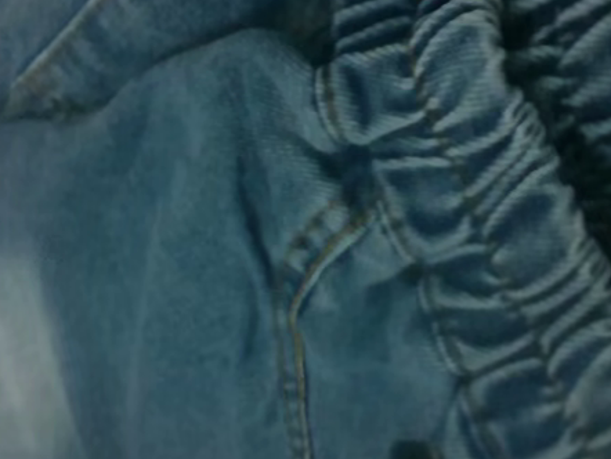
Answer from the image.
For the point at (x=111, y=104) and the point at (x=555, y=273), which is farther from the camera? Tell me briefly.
Farther: the point at (x=111, y=104)

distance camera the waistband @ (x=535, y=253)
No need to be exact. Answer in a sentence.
I'd estimate 15 centimeters.

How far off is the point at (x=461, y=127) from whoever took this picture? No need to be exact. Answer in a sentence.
Its depth is about 15 centimeters.

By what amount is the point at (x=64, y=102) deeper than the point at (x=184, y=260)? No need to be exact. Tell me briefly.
Roughly 5 centimeters farther from the camera.

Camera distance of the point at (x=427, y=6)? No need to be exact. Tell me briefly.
Close to 16 centimeters.

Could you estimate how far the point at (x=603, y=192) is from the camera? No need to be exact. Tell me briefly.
15 centimeters from the camera.

